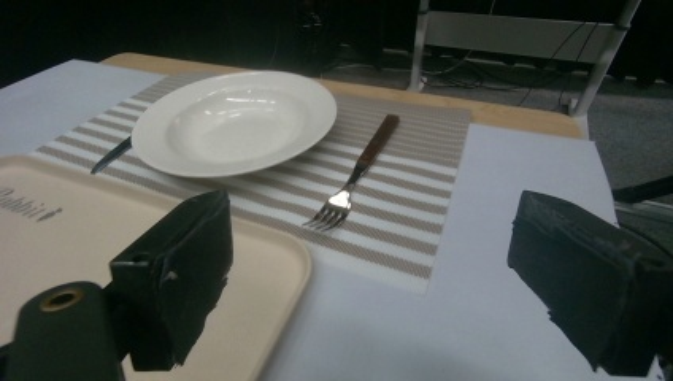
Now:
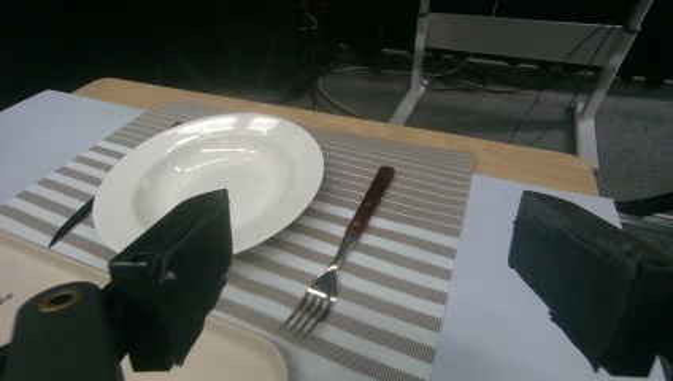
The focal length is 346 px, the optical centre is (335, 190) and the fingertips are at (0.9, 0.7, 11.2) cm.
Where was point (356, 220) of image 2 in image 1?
[366, 154]
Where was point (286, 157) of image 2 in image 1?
[302, 106]
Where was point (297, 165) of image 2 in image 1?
[312, 112]
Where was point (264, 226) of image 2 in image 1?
[282, 154]
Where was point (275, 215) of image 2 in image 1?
[292, 147]
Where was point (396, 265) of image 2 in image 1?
[401, 188]
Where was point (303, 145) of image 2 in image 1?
[318, 96]
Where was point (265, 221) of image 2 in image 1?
[283, 152]
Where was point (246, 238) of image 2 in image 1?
[266, 162]
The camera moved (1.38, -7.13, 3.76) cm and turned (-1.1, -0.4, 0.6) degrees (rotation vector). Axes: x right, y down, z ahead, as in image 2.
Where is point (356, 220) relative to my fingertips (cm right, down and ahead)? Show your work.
Match in image 1: (366, 154)
Lens distortion: small
With the camera's turn undone = (366, 154) rotated by (1.1, 0.4, -0.6) degrees = (368, 147)
Parallax in y = 147 − 220 = -73 px
Pixels from centre = 147 − 190 = -43 px
Depth = (focal length × move down − pixels from centre × move ahead) / parallax = (346 × (-7.13) − (-43) × 3.76) / (-73) = (-2466.98 − (-161.68)) / (-73) = -2305.3 / (-73) = 31.6 cm
Right of the camera = (x − centre x) × depth / focal length = (356 − 335) × 31.6 / 346 = 1.9 cm
Down from the camera = (y − centre y) × depth / focal length = (220 − 190) × 31.6 / 346 = 2.7 cm
From the fingertips = (right, down, depth) − fingertips = (1.9, 2.7, 31.6) − (0.9, 0.7, 11.2) = (1.0, 2.0, 20.4) cm
Between the fingers? no
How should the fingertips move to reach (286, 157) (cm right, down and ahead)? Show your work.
Match in image 1: (302, 106)
Lens distortion: small
With the camera's turn undone = (302, 106) rotated by (1.1, 0.4, -0.6) degrees = (303, 99)
Parallax in y = 99 − 157 = -58 px
Pixels from centre = 99 − 190 = -91 px
Depth = (focal length × move down − pixels from centre × move ahead) / parallax = (346 × (-7.13) − (-91) × 3.76) / (-58) = (-2466.98 − (-342.16)) / (-58) = -2124.82 / (-58) = 36.6 cm
Right of the camera = (x − centre x) × depth / focal length = (286 − 335) × 36.6 / 346 = -5.2 cm
Down from the camera = (y − centre y) × depth / focal length = (157 − 190) × 36.6 / 346 = -3.5 cm
From the fingertips = (right, down, depth) − fingertips = (-5.2, -3.5, 36.6) − (0.9, 0.7, 11.2) = (-6.1, -4.2, 25.4) cm
Between the fingers? no
